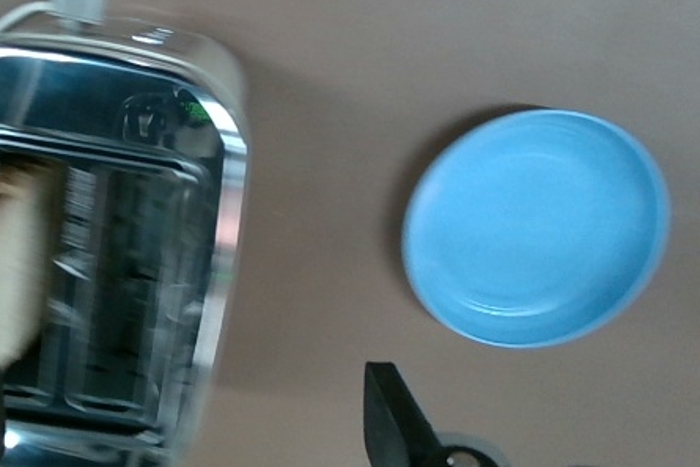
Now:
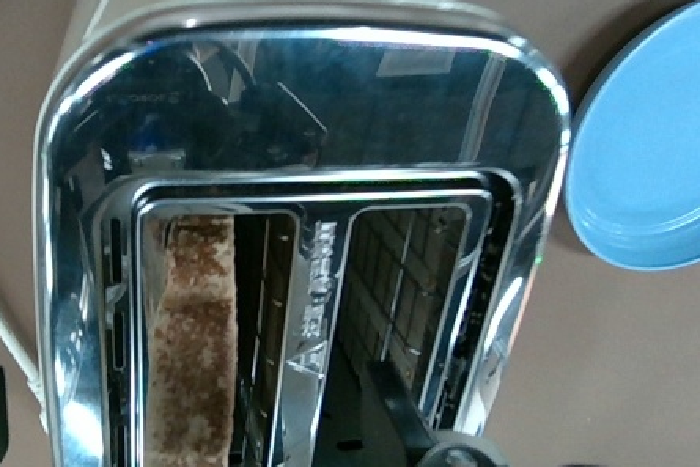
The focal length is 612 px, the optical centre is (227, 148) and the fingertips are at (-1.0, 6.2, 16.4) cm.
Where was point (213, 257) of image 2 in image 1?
[9, 175]
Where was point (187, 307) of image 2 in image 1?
out of view
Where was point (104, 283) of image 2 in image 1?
out of view
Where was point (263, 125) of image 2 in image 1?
[45, 104]
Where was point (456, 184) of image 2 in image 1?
[162, 162]
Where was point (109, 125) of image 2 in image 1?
out of view
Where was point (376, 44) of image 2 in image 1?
[110, 70]
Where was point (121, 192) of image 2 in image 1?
out of view
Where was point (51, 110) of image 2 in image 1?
out of view
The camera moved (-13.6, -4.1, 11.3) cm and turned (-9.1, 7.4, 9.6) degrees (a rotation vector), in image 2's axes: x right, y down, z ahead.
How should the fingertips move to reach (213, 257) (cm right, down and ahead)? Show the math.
Match in image 1: (9, 175)
Lens distortion: small
With the camera's turn undone = (9, 175) rotated by (9.1, -7.4, -9.6) degrees = (-85, 122)
Disparity in x = -85 - 213 = -298 px
Pixels from centre = -85 - 227 = -312 px
Depth = (focal length * move right - pixels from centre * move ahead) / disparity = (612 * (-13.6) - (-312) * 11.3) / (-298) = (-8323.2 - (-3525.6)) / (-298) = -4797.6 / (-298) = 16.1 cm
Right of the camera = (x - centre x) * depth / focal length = (213 - 227) * 16.1 / 612 = -0.4 cm
Down from the camera = (y - centre y) * depth / focal length = (257 - 148) * 16.1 / 612 = 2.9 cm
From the fingertips = (right, down, depth) - fingertips = (-0.4, 2.9, 16.1) - (-1.0, 6.2, 16.4) = (0.6, -3.3, -0.3) cm
Would the fingertips close on that exact spot? no
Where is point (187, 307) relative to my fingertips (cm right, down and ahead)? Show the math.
Match in image 1: out of view, so can't triangulate
Depth by eye ≈ 15.2 cm
Right of the camera = (x - centre x) * depth / focal length = (187 - 227) * 15.2 / 612 = -1.0 cm
Down from the camera = (y - centre y) * depth / focal length = (307 - 148) * 15.2 / 612 = 3.9 cm
From the fingertips = (right, down, depth) - fingertips = (-1.0, 3.9, 15.2) - (-1.0, 6.2, 16.4) = (0.0, -2.3, -1.2) cm
Would the fingertips close on that exact spot? no
